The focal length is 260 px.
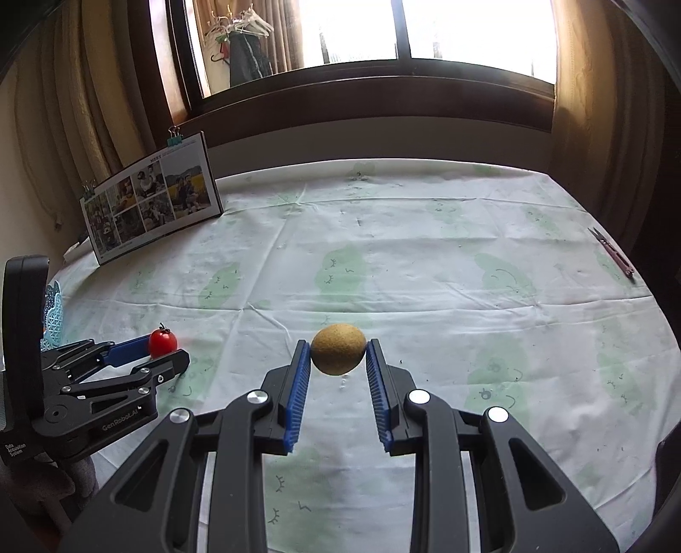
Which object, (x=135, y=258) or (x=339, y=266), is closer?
(x=339, y=266)

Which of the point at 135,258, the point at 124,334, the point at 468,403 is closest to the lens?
the point at 468,403

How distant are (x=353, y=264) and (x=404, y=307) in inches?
2.68

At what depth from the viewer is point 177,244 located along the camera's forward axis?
32.9cm

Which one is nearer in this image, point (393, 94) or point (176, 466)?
point (176, 466)

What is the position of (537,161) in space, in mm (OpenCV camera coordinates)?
(583, -348, 541)

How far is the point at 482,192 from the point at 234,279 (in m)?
0.341

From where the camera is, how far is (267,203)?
367 mm

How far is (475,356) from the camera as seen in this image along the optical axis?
0.504ft

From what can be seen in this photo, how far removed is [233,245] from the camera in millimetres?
297

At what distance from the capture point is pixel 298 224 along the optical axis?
307 millimetres

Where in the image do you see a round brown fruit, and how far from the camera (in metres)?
(338, 348), 0.114 metres

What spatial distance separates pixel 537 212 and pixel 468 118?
0.435 metres

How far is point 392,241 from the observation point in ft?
0.850

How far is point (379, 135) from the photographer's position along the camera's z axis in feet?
1.968

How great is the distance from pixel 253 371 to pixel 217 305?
0.087m

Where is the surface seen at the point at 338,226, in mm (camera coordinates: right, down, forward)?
(0, -60, 292)

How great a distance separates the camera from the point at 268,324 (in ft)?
0.659
